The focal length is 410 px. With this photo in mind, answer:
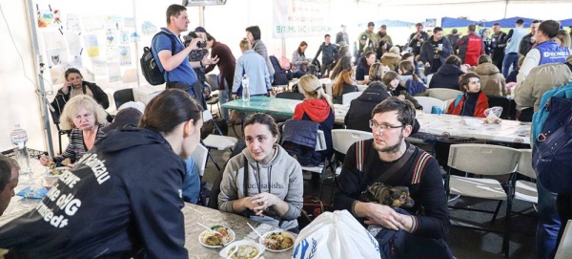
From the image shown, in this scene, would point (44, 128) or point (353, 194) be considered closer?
point (353, 194)

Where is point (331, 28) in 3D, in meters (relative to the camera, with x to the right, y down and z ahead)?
(1.26, -2.82, 11.36)

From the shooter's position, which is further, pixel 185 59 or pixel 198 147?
pixel 185 59

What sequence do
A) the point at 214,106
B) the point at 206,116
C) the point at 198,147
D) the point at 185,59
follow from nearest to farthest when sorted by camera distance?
the point at 198,147, the point at 185,59, the point at 206,116, the point at 214,106

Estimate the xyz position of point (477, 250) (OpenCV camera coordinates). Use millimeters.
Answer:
(1435, 909, 3057)

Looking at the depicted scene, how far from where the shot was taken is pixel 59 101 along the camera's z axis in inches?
183

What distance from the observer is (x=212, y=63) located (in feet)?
19.3

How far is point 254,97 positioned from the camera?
5.42m

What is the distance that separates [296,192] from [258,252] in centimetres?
63

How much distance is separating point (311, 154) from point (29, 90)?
3.38 meters

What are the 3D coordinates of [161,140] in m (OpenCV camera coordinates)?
(-0.39, 0.04, 1.27)

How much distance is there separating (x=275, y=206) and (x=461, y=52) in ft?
27.1

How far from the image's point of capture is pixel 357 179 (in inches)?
82.4

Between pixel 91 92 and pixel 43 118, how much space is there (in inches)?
25.3

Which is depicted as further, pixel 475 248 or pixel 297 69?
pixel 297 69

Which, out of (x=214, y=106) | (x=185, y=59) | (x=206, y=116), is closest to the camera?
(x=185, y=59)

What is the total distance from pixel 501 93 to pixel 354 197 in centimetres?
359

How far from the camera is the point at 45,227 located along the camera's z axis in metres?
1.13

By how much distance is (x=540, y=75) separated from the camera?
3096 mm

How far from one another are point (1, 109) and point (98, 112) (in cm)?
227

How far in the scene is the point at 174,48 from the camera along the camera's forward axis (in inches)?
137

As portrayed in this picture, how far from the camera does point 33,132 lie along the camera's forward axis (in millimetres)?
4773

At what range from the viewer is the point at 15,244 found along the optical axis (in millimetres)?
1170
